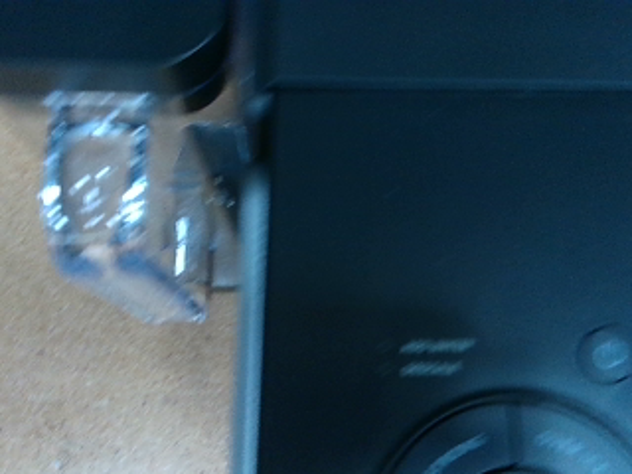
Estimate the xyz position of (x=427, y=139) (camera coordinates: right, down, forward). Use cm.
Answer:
(2.5, -2.4, 14.8)

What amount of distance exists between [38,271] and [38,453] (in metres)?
0.125

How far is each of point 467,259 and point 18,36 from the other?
0.121 metres

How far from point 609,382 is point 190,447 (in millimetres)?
338

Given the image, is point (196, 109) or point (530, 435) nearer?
point (530, 435)

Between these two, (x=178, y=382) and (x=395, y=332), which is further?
(x=178, y=382)

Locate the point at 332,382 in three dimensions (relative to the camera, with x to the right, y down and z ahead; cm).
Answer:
(0.1, 3.2, 13.2)

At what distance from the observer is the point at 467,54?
154mm

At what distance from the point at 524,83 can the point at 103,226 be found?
0.122 metres

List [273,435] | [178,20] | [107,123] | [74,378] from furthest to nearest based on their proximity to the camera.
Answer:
[74,378], [107,123], [178,20], [273,435]

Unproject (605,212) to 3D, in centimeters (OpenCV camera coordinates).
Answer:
(6.6, -0.6, 14.5)

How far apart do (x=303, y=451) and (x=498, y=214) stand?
0.229 ft

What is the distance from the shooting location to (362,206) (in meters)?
0.142

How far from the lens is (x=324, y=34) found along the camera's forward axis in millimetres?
153

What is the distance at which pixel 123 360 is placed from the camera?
42.7cm

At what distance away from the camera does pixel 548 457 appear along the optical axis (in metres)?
0.128

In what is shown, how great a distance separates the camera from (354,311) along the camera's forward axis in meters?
0.136

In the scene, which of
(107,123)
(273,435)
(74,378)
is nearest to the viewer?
(273,435)

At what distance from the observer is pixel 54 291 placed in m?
0.437

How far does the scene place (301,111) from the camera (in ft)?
0.485

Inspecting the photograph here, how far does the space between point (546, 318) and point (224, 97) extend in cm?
10.9

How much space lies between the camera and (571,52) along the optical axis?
156 mm
